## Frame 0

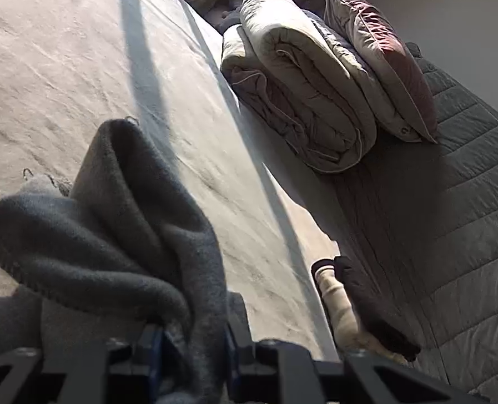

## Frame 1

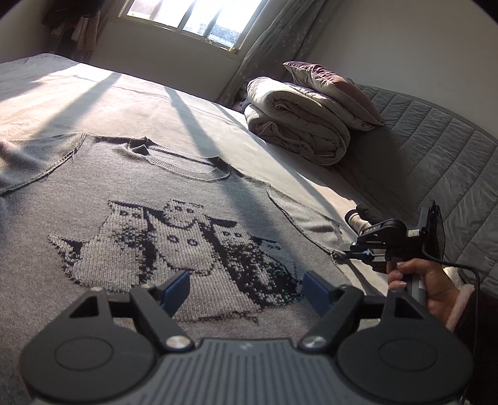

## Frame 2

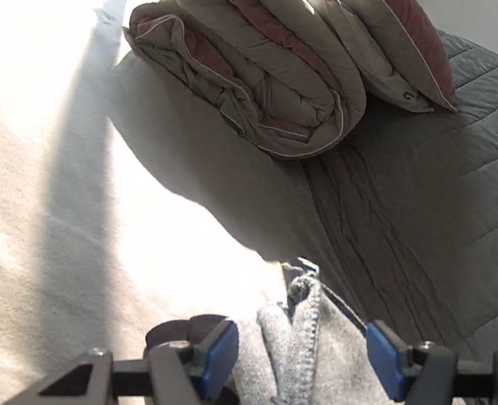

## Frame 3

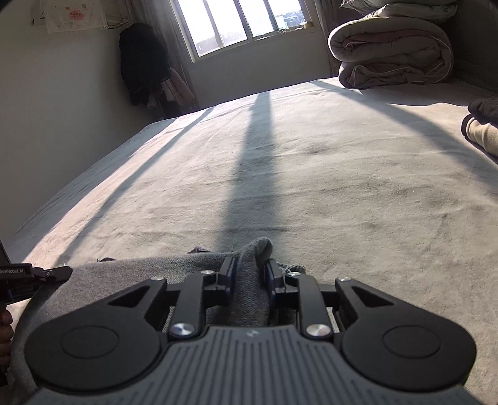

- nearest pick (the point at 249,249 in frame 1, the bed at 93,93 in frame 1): the point at 249,249 in frame 1
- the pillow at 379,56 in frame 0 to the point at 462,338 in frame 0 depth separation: 208 millimeters
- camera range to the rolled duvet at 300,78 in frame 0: 1083 millimeters
